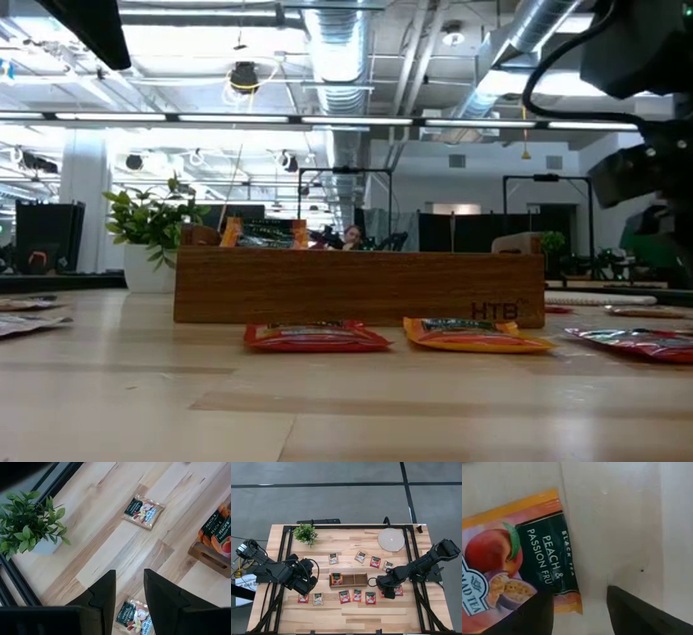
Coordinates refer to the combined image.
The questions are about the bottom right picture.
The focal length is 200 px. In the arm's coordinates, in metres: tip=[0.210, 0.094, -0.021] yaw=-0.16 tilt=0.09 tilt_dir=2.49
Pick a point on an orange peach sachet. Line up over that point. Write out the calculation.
Orange peach sachet: pixel (499, 562)
Where the gripper would land: (581, 591)
Gap right in the image ~ -0.042 m
Gap up in the image ~ 0.016 m
Image right, in the arm's axes = (cos(yaw), sin(yaw)) = (cos(-0.16), sin(-0.16)) = (0.987, -0.159)
Image up, in the arm's axes = (-sin(yaw), cos(yaw)) = (0.159, 0.987)
Move = gap right * image right + gap up * image up = -0.042 * (0.987, -0.159) + 0.016 * (0.159, 0.987) = (-0.039, 0.022) m
Goal = tip + move = (0.210, 0.094) + (-0.039, 0.022) = (0.171, 0.116) m
Distance to move = sqrt((-0.039)**2 + 0.022**2) = 0.045 m
Lined up to begin with (within 0.02 m)? 0.045 >= 0.02, so no
